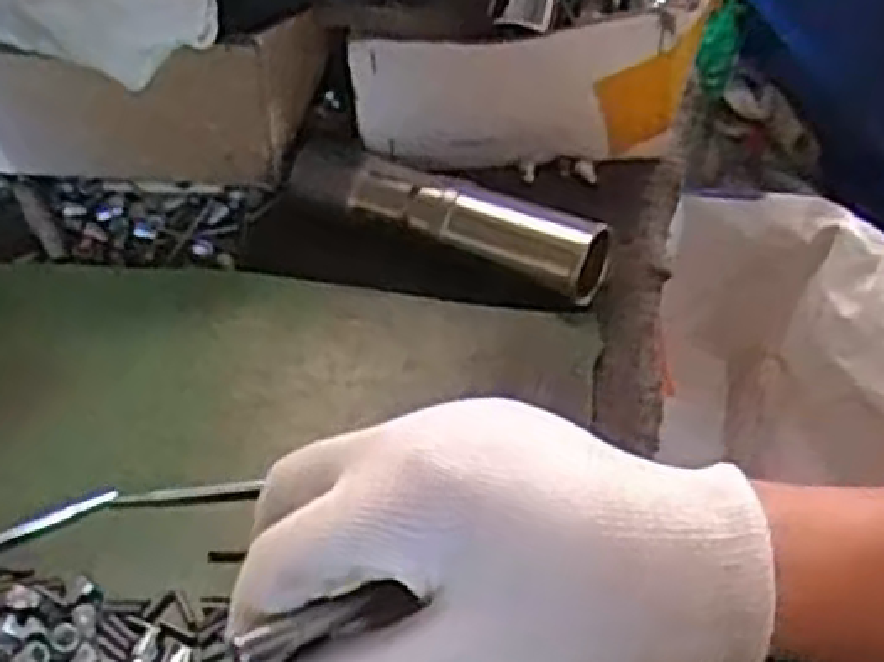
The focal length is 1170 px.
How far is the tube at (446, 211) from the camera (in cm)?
42.3
